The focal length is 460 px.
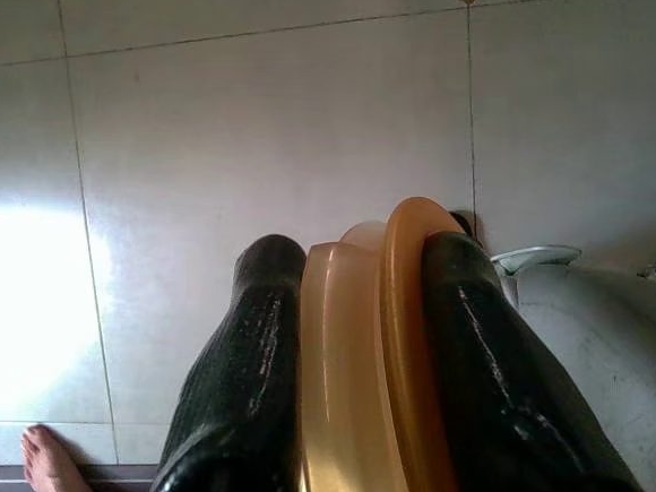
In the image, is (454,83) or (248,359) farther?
(454,83)

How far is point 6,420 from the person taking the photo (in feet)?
2.848

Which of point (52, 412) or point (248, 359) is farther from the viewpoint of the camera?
point (52, 412)

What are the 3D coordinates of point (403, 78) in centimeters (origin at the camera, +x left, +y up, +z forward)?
(-10.5, 23.4, 63.6)

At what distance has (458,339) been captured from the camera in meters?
0.066

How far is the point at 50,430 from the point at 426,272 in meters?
0.976

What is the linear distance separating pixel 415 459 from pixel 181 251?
716 mm

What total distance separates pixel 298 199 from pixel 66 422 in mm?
606

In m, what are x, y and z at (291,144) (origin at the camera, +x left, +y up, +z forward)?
(0.054, 0.151, 0.675)

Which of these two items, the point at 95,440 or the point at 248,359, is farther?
the point at 95,440

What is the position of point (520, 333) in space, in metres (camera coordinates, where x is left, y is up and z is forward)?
(-0.027, -0.012, 0.064)

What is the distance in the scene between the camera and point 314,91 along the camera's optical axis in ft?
2.149

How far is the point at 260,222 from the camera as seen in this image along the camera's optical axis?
70.4 cm

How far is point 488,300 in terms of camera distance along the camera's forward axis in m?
0.069

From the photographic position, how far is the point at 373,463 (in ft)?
0.216

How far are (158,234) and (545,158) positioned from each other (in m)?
0.591

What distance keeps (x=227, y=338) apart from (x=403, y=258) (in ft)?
0.112

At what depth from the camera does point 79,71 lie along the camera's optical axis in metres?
0.732

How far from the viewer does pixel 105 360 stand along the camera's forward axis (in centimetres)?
80.4

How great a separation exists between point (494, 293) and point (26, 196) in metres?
0.889

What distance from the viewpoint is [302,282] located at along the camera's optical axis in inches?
3.29
